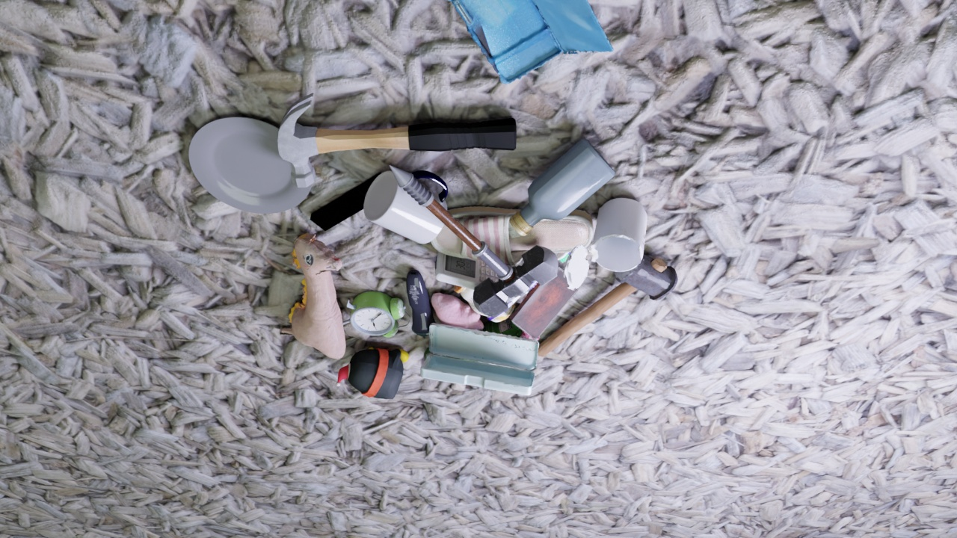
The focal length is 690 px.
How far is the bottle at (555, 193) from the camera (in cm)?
99.8
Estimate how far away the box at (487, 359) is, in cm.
120.1
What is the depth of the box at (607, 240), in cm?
103.3
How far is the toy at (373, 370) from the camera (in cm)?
131.9
